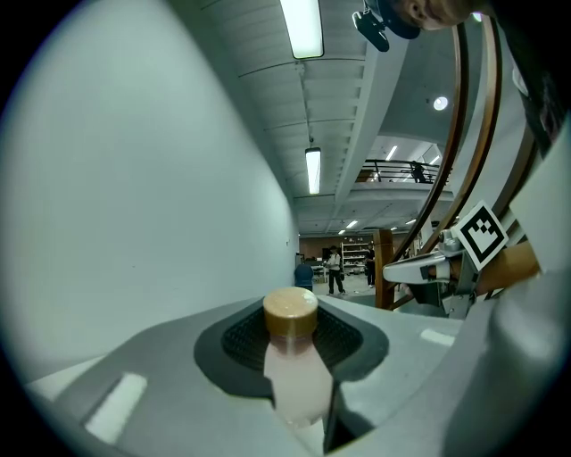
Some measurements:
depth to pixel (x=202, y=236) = 55.2 cm.
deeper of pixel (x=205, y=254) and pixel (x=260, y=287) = Pixel (x=260, y=287).
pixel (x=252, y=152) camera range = 108.6 cm.
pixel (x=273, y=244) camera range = 154.4 cm.
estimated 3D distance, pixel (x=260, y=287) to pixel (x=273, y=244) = 55.7 cm.
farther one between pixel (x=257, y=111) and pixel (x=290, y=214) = Pixel (x=290, y=214).
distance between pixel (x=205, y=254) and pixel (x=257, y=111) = 150.7 cm.
